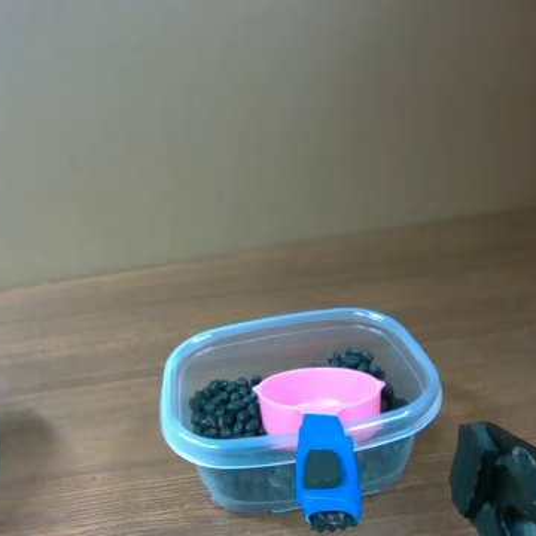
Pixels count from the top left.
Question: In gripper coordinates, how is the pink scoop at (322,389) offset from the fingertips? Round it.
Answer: right: 6 cm; down: 13 cm; forward: 18 cm

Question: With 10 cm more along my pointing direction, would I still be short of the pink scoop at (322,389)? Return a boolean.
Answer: true

